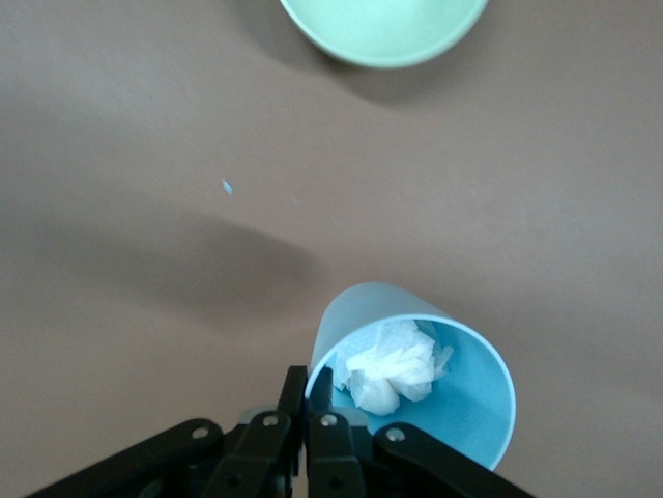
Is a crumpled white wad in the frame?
yes
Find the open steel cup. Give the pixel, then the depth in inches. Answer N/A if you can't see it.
N/A
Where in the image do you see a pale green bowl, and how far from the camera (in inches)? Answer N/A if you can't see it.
(x=383, y=25), 10.4 inches
